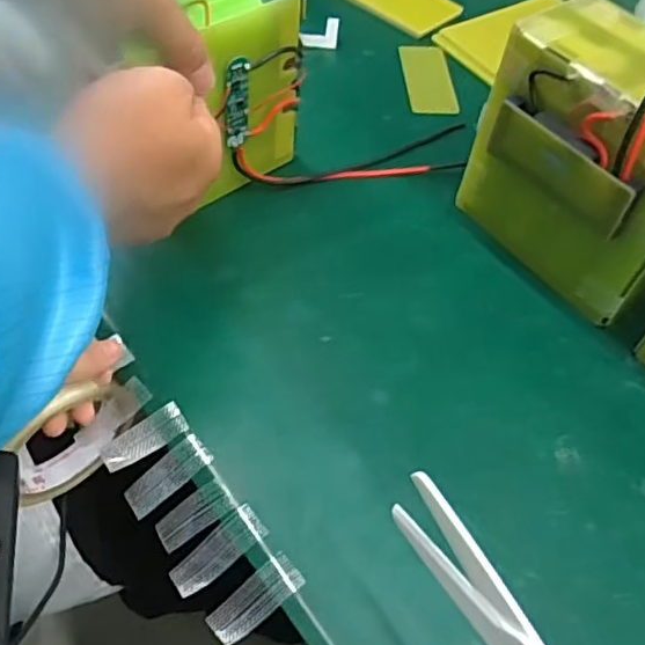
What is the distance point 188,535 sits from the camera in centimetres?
35.5

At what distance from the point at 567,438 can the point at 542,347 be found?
6.1 cm

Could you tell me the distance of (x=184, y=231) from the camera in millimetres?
467

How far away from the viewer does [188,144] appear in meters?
0.314

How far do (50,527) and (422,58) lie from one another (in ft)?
1.685

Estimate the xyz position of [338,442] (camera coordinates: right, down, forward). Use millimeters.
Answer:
(9, 67, 385)

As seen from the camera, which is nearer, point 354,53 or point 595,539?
point 595,539

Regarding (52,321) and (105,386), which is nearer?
(52,321)

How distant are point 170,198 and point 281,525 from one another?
175mm

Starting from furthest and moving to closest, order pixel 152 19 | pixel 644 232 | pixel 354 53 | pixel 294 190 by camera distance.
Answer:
pixel 354 53, pixel 294 190, pixel 644 232, pixel 152 19

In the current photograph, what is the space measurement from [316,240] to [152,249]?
0.369 ft

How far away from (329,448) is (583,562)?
0.461 ft

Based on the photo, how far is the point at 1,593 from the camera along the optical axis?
226 millimetres

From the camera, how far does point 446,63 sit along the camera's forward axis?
0.609 meters

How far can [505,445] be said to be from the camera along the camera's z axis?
0.399 metres

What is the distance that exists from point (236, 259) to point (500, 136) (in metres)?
0.185

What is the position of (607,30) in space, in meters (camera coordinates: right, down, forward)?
(0.161, -0.166, 0.394)

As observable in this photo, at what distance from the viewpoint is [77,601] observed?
571 mm

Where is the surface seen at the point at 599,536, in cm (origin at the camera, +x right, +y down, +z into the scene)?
(14.3, 11.1, 36.6)

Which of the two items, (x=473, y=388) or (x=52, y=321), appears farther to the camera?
(x=473, y=388)

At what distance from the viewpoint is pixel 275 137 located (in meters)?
0.494

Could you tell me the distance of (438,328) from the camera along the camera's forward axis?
0.437 meters

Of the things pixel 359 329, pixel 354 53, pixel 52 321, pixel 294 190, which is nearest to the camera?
pixel 52 321
